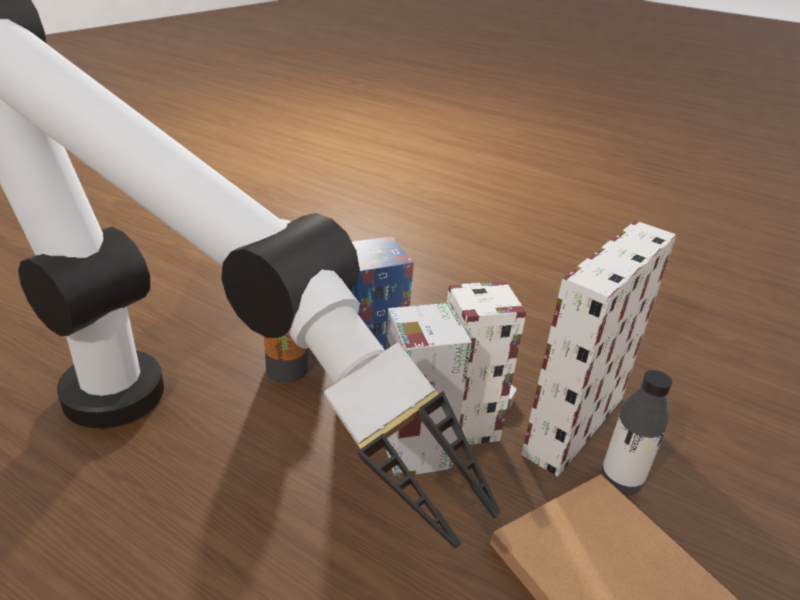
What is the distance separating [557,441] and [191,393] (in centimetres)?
48.4

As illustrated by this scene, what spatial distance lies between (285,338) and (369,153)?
917 millimetres

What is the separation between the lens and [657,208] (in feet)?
4.878

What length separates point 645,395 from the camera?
0.710 m

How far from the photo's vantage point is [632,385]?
94.5 cm

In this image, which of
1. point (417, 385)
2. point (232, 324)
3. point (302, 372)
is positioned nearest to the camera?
point (417, 385)

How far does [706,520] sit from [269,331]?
0.545 metres

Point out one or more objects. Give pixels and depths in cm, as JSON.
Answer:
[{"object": "bottle", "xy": [638, 434], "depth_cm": 72.1}]

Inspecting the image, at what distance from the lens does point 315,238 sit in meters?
0.642

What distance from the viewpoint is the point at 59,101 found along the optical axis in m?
0.630

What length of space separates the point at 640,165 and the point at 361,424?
140.4cm

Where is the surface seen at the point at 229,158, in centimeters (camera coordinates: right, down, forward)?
(-41.8, -34.7, 158.0)

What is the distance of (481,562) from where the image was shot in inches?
26.90

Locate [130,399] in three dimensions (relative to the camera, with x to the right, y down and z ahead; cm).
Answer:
(-33.7, 12.4, 80.6)

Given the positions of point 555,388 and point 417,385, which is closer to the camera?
point 417,385

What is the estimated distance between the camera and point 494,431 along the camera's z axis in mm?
821

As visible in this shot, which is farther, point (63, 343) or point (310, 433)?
point (63, 343)

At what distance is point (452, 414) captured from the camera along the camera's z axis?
57.9 centimetres
